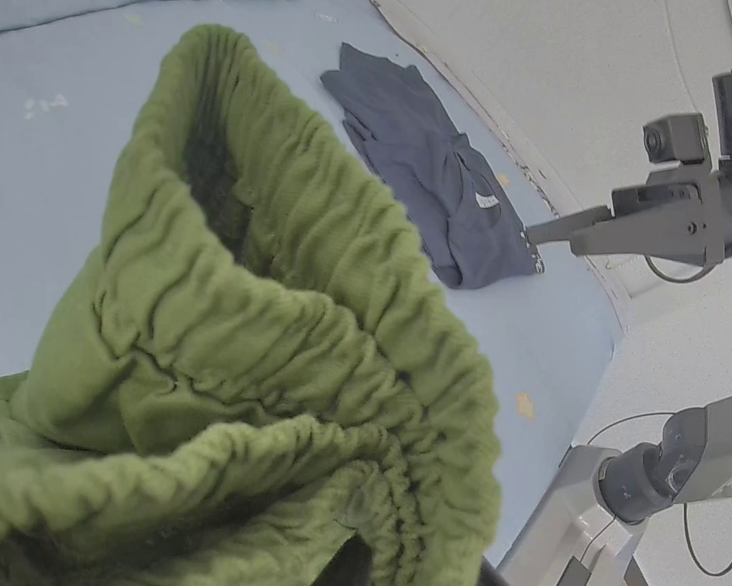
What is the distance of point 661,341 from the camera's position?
0.522m

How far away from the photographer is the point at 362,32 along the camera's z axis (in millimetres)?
670

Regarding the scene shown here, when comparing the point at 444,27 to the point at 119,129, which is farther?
the point at 444,27

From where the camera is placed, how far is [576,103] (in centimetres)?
59.4

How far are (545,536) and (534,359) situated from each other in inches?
8.84

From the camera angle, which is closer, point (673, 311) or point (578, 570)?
point (578, 570)

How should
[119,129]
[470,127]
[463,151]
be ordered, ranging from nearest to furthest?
[119,129] → [463,151] → [470,127]

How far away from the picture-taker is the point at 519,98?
673mm

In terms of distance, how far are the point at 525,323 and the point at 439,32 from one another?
726mm

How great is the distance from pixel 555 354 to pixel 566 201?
0.381 metres

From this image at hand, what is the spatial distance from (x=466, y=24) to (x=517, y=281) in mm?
617

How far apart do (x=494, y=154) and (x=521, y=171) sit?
0.076 meters

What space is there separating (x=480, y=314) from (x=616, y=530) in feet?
1.023

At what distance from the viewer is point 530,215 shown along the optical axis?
60.7 cm

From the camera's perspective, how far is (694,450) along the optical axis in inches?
9.03

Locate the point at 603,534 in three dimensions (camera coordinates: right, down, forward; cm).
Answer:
(26.7, 26.7, 29.1)

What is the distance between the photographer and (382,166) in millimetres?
465

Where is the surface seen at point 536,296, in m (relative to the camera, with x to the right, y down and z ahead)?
(0.255, 0.000, 0.502)

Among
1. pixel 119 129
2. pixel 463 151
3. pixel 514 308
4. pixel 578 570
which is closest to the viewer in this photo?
pixel 578 570

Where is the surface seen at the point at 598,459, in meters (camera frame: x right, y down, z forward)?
(0.291, 0.202, 0.357)

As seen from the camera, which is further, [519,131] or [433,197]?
[519,131]

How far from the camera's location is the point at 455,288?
0.418 m

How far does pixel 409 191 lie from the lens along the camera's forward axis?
1.511ft
